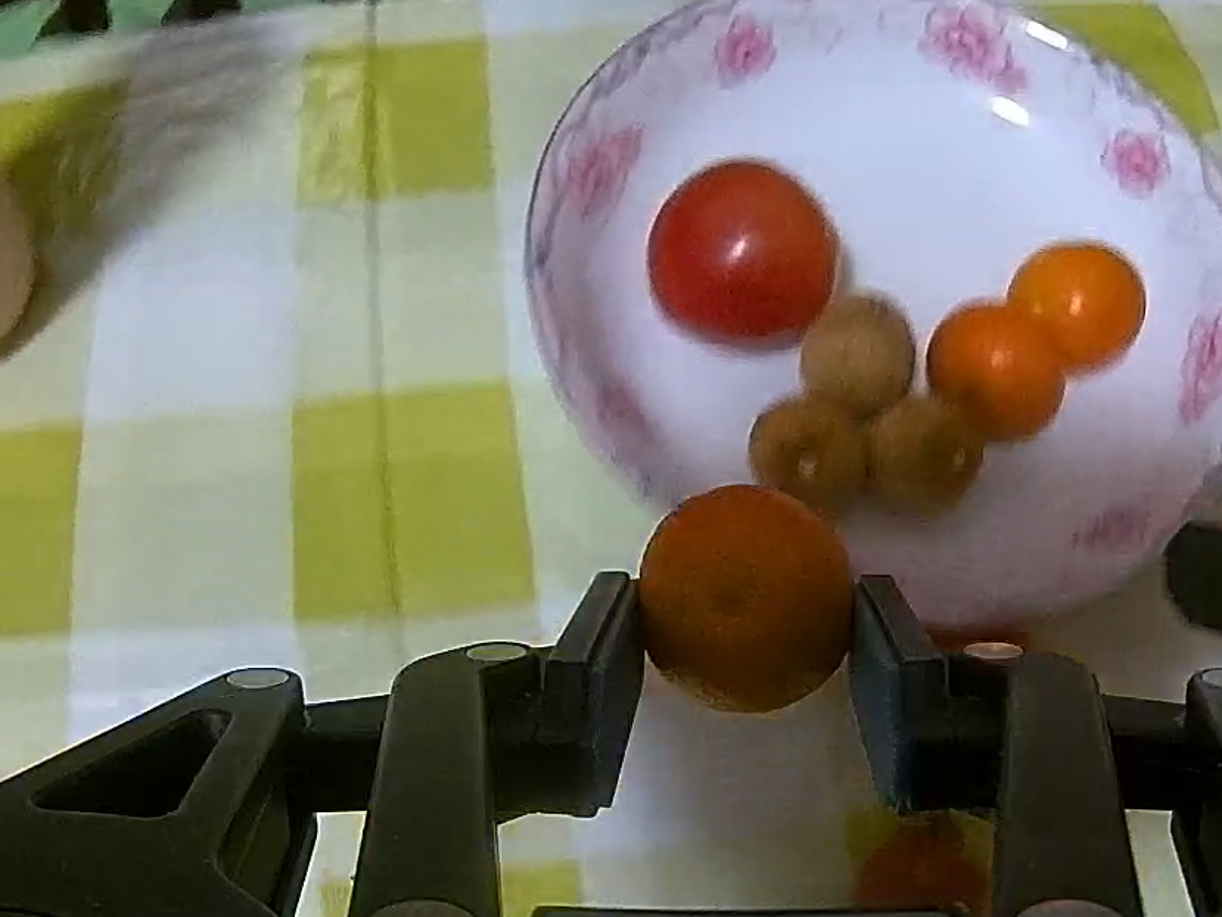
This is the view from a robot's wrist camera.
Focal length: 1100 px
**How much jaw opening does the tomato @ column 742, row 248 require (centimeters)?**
That'd be about 4.2 centimeters.

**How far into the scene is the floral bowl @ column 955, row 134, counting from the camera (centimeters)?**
Its depth is about 30.1 centimeters.

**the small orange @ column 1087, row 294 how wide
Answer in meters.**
0.031 meters

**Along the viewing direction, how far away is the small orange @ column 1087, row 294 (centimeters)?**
The depth is 24.9 centimeters.

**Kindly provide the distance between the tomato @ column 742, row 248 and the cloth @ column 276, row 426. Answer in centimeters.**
It's about 11.8 centimeters.

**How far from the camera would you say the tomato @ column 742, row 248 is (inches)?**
Around 9.3 inches.

